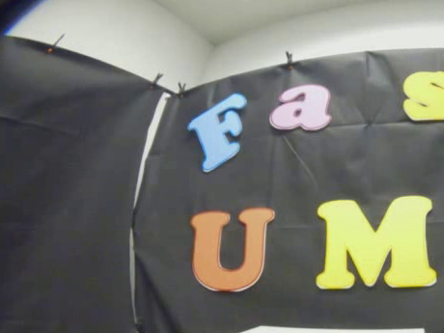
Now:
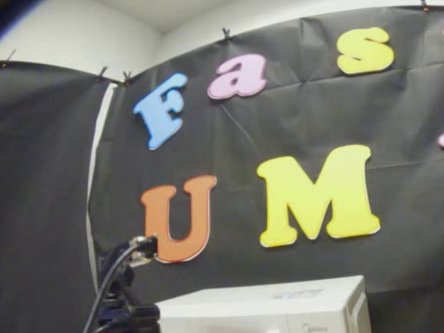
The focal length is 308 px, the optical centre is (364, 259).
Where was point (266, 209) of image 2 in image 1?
[325, 251]
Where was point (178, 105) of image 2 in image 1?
[236, 128]
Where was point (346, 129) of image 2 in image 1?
[408, 178]
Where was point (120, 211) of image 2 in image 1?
[167, 231]
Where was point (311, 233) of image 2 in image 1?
[368, 279]
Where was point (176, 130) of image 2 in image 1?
[232, 155]
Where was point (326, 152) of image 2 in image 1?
[389, 201]
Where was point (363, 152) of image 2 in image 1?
[425, 204]
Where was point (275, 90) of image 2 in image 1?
[340, 128]
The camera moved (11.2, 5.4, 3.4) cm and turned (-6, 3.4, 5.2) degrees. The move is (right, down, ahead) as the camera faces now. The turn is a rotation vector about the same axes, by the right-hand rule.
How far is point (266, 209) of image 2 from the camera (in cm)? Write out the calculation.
Match in image 1: (325, 251)
Lens distortion: too large to triangulate
Estimated depth ≈ 84.9 cm
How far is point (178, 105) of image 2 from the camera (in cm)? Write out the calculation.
Match in image 1: (236, 128)
Lens distortion: too large to triangulate
Estimated depth ≈ 85.6 cm
